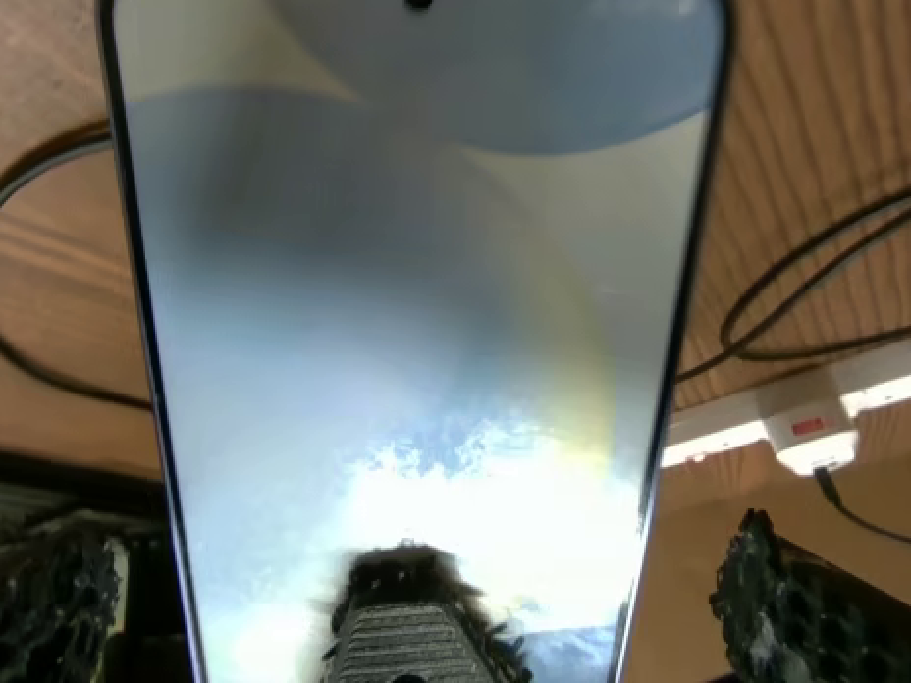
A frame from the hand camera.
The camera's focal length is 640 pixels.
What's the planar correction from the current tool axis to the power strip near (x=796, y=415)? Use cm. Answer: It's 24.0 cm right and 15.9 cm down in the gripper's frame.
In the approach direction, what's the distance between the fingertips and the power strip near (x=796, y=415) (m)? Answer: About 0.278 m, forward only.
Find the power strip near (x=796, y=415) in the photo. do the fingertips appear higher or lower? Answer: The fingertips are lower in the photo.
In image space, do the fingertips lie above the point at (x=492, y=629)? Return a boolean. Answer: True.
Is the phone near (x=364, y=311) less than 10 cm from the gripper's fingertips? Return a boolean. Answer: True
